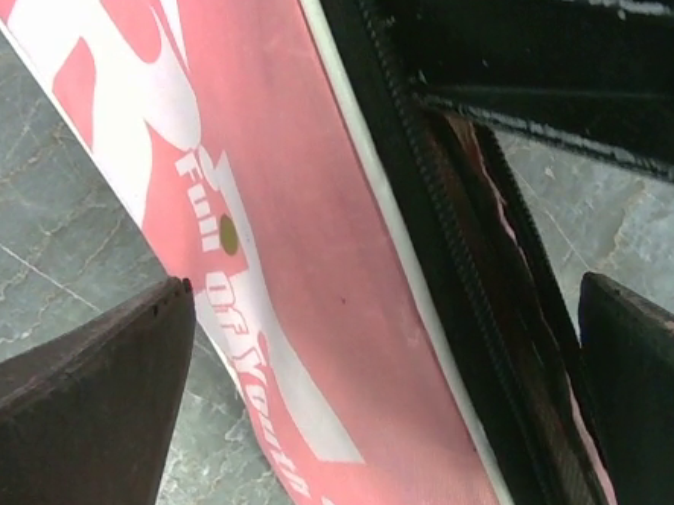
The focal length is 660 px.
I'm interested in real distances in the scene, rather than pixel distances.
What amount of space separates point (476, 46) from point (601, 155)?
2.7 centimetres

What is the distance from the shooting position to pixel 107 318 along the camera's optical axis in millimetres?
121

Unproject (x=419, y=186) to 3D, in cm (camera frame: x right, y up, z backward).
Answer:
(1.3, 1.0, -10.1)

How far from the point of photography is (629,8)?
0.269 feet

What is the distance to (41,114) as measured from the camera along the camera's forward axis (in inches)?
9.99

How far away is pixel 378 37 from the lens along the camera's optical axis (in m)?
0.099

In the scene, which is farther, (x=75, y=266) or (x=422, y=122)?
(x=75, y=266)

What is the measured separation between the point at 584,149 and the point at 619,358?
42 millimetres

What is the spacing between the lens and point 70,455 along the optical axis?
0.309ft

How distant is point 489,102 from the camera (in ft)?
0.349

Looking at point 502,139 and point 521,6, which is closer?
point 521,6

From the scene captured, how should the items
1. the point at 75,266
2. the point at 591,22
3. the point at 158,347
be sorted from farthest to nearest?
the point at 75,266 > the point at 158,347 > the point at 591,22

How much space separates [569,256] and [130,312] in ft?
0.681

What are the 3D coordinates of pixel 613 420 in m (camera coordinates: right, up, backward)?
(0.052, -0.031, -0.120)

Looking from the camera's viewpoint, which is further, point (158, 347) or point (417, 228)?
point (158, 347)

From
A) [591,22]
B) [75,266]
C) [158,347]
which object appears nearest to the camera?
[591,22]

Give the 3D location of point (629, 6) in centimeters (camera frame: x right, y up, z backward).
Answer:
(3.9, 3.3, -8.2)

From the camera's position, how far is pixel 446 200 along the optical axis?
106mm

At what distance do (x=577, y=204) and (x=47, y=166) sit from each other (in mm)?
214

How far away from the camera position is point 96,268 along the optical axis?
0.844ft

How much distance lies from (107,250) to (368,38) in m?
0.186

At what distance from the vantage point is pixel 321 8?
0.097 metres
